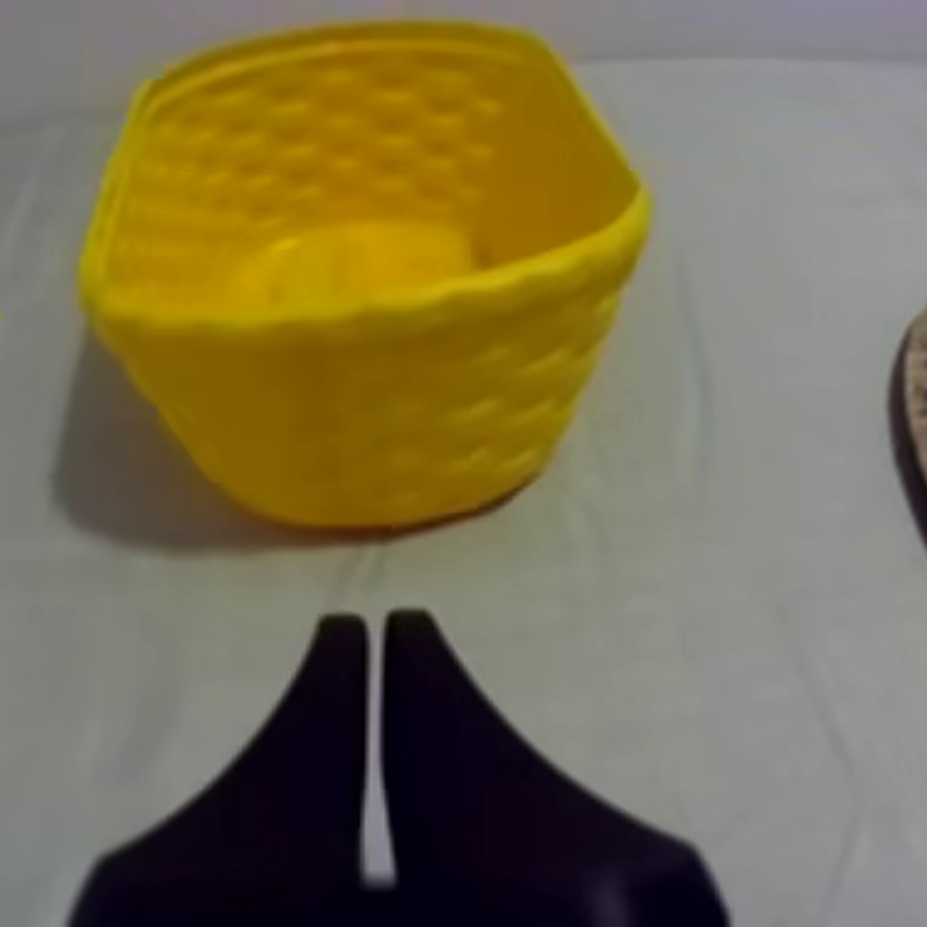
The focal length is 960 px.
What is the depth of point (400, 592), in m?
0.354
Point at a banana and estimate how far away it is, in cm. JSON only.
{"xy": [358, 257], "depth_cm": 48.2}
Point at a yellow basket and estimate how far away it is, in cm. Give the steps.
Pixel: (371, 395)
Edges: (80, 276), (629, 276)
Apparent size = 629 - 80 = 549 px
Real size ≈ 18.0 cm
Distance from the camera = focal length * real size / apparent size = 960 * 18.0 / 549 = 31.5 cm
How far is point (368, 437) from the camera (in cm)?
31.3
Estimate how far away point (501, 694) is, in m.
0.316
